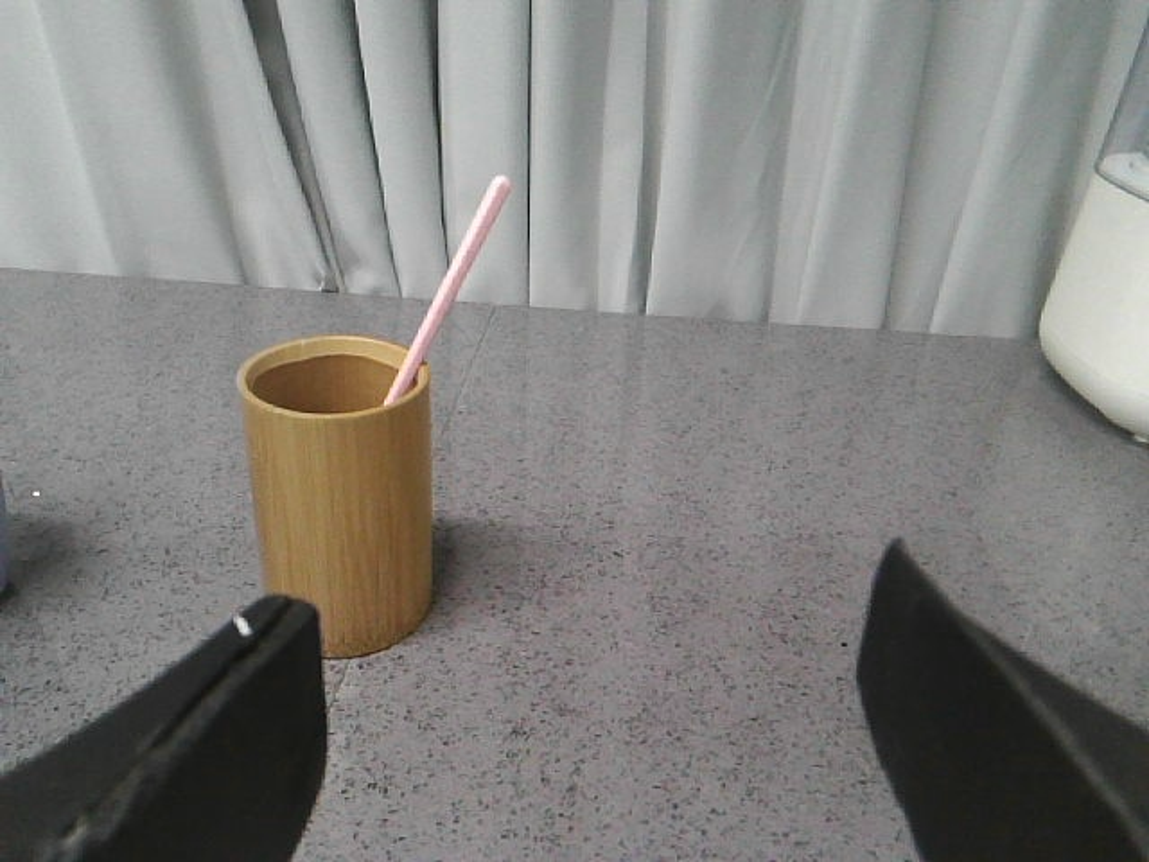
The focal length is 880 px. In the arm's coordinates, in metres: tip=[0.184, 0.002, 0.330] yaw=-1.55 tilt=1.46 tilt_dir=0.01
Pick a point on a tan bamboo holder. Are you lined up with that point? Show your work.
Tan bamboo holder: at (338, 494)
Going straight down, the gripper lands: below the picture
Offset right in the picture ~ -0.101 m
Offset up in the picture ~ 0.229 m
Picture right, in the arm's axes = (cos(yaw), sin(yaw)) = (cos(-1.55), sin(-1.55)) = (0.021, -1.000)
Picture up, in the arm's axes = (-sin(yaw), cos(yaw)) = (1.000, 0.021)
Move = offset right * picture right + offset up * picture up = -0.101 * (0.021, -1.000) + 0.229 * (1.000, 0.021) = (0.227, 0.106) m
Target = tip + move = (0.184, 0.002) + (0.227, 0.106) = (0.411, 0.108) m
Length of the move = sqrt(0.227**2 + 0.106**2) = 0.251 m
Lined up (within 0.02 m)? 0.251 >= 0.02, so no
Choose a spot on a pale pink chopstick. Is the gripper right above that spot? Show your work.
Pale pink chopstick: at (451, 286)
Going straight down, the gripper lands: below the picture
Offset right in the picture ~ -0.054 m
Offset up in the picture ~ 0.275 m
Picture right, in the arm's axes = (cos(yaw), sin(yaw)) = (cos(-1.55), sin(-1.55)) = (0.021, -1.000)
Picture up, in the arm's axes = (-sin(yaw), cos(yaw)) = (1.000, 0.021)
Move = offset right * picture right + offset up * picture up = -0.054 * (0.021, -1.000) + 0.275 * (1.000, 0.021) = (0.274, 0.060) m
Target = tip + move = (0.184, 0.002) + (0.274, 0.060) = (0.458, 0.062) m
Length of the move = sqrt(0.274**2 + 0.060**2) = 0.280 m
Lined up (within 0.02 m)? 0.280 >= 0.02, so no
